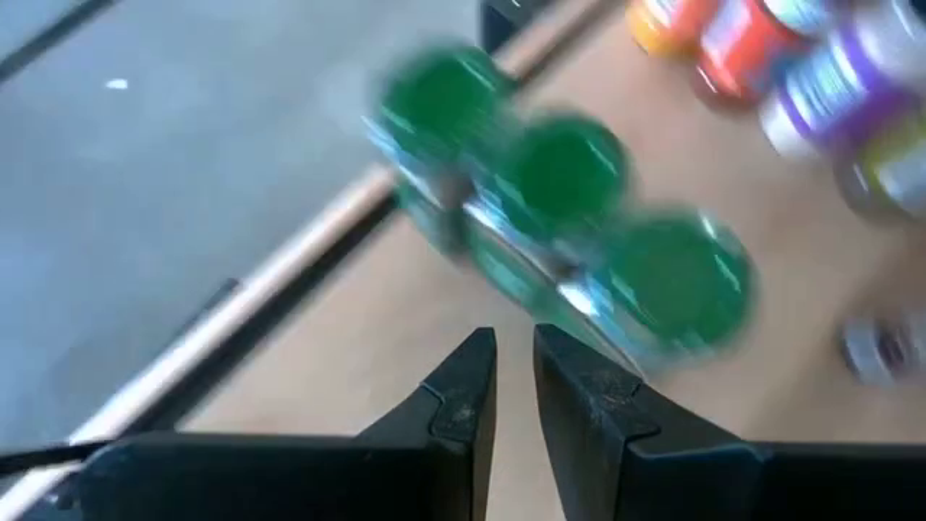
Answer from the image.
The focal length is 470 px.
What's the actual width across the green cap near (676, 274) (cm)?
4.0 cm.
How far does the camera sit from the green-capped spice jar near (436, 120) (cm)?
14.6 cm.
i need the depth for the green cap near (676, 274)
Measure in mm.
130 mm.
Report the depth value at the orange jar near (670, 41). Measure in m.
0.258 m.
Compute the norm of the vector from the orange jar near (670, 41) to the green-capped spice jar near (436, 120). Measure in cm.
18.5 cm.
